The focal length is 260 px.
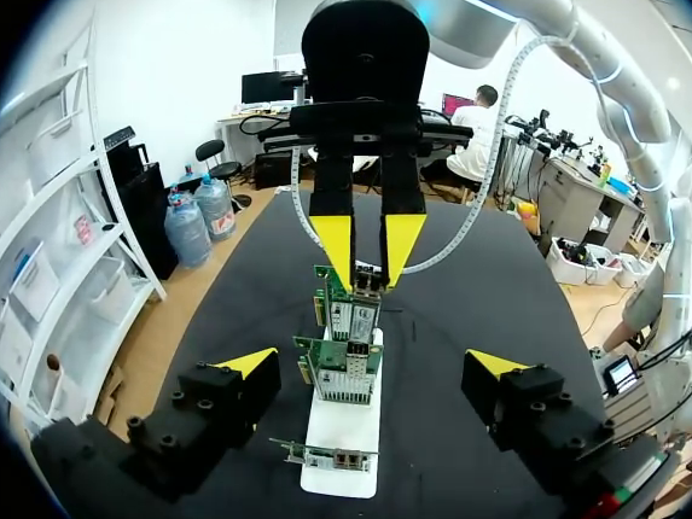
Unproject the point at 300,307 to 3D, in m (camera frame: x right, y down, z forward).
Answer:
(-0.071, 0.072, 0.380)

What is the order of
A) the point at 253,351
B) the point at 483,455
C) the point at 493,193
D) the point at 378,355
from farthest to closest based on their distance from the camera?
the point at 493,193 > the point at 253,351 > the point at 483,455 > the point at 378,355

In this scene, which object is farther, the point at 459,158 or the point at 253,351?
the point at 459,158

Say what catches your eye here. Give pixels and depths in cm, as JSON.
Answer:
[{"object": "cards", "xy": [343, 369], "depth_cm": 19.5}]

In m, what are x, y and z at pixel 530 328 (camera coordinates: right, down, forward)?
(0.304, 0.117, 0.329)

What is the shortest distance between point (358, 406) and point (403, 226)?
0.222m

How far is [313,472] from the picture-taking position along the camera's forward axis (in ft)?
0.649

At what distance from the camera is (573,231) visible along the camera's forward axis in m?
1.376

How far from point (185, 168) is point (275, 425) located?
2257mm

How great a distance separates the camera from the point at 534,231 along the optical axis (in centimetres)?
138.6

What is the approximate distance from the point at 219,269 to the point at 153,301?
0.523m

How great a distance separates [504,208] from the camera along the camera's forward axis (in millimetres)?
2072

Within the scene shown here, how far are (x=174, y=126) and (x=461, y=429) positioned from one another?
245.4 centimetres

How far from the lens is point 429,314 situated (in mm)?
367

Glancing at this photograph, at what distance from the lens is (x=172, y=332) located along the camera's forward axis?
3.758ft

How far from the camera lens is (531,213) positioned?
1358 mm

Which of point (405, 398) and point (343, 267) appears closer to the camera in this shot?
point (343, 267)

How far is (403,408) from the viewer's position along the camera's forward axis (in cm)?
25.9
